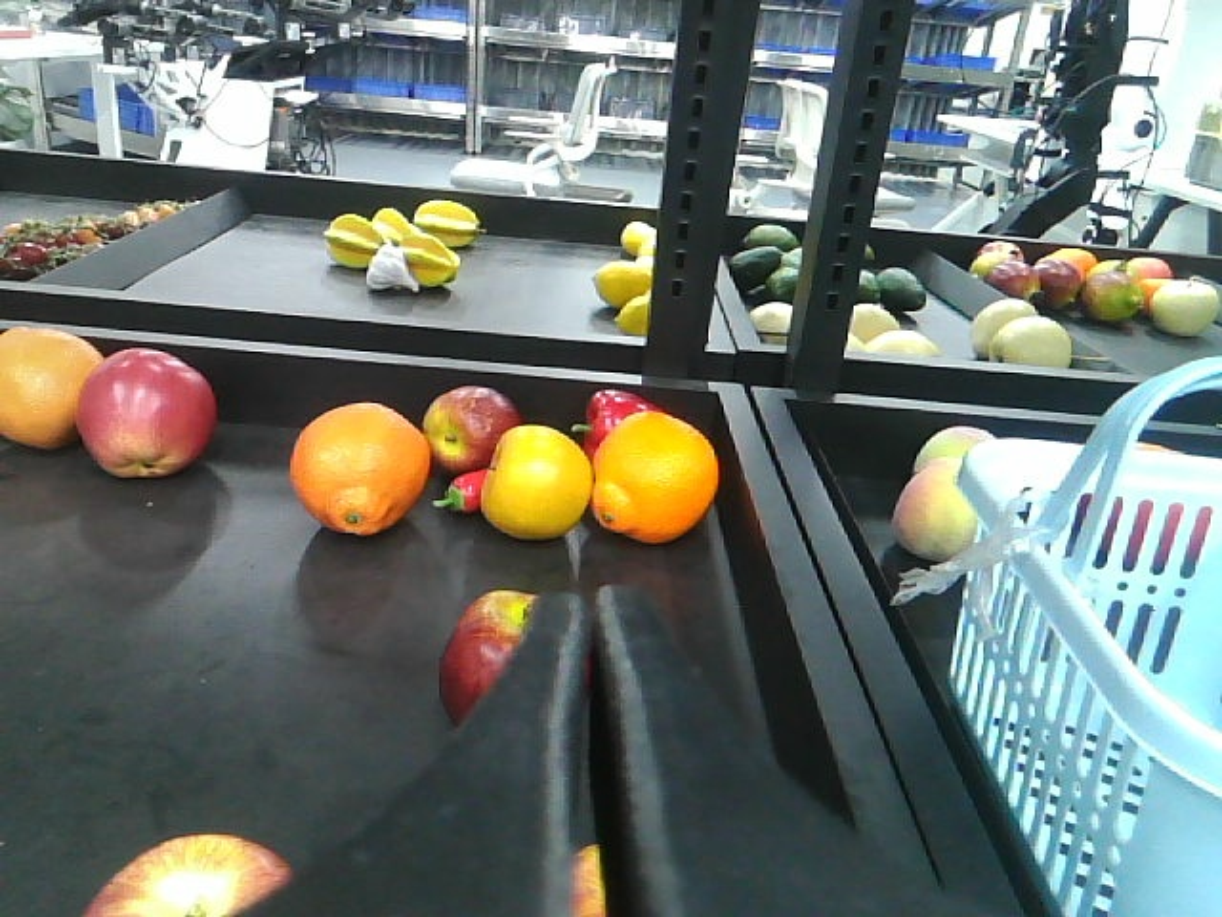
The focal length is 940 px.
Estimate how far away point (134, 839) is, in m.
0.418
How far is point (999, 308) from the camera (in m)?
1.135
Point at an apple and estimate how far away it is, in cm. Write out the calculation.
Location: (487, 648)
Edge pixels: (445, 706), (513, 591)
Size in pixels = sqrt((513 - 445)**2 + (706 - 591)**2) = 134 px
True size ~ 6.4 cm
Distance from the camera = focal length * true size / size in pixels = 940 * 6.4 / 134 = 44.9 cm
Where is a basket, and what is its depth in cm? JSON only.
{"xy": [1100, 629], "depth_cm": 36.4}
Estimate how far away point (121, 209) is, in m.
1.554
